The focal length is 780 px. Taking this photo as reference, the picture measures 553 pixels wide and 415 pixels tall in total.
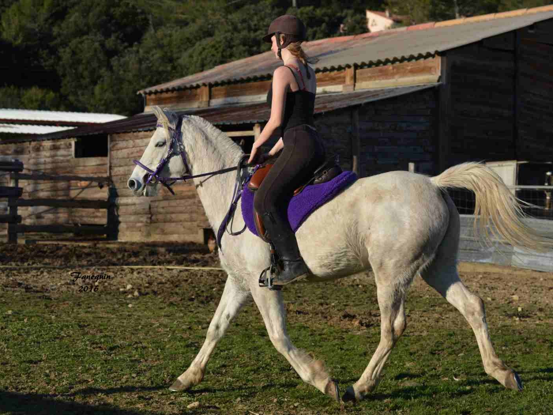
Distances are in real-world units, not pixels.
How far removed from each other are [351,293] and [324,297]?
0.67 metres

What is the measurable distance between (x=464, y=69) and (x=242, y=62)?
13786mm

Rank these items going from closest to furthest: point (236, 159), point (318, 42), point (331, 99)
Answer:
1. point (236, 159)
2. point (331, 99)
3. point (318, 42)

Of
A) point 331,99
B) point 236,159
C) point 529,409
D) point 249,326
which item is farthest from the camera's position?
point 331,99

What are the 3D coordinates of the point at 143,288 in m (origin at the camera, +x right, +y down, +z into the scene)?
(-2.09, 1.27, 12.24)

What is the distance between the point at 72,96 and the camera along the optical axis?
2608 inches

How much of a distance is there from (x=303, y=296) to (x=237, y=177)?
5145 mm

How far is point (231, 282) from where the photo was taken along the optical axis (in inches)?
253

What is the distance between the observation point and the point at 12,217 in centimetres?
1971

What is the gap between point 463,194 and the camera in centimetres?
1860

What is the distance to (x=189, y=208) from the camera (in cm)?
2163

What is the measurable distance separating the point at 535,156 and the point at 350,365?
1792 centimetres

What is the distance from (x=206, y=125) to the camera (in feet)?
22.6

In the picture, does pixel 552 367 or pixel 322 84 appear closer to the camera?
pixel 552 367

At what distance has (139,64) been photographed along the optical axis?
62781 mm

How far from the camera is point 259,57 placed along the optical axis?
34.0 metres

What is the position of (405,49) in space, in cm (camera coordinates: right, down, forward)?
(393, -481, 2383)

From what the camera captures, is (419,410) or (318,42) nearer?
(419,410)

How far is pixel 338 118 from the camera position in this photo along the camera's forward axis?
63.0 feet

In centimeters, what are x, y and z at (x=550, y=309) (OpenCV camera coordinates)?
(368, 137, 1049)

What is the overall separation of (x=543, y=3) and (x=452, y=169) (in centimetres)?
6565

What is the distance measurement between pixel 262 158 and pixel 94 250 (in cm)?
1230

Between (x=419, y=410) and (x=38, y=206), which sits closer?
(x=419, y=410)
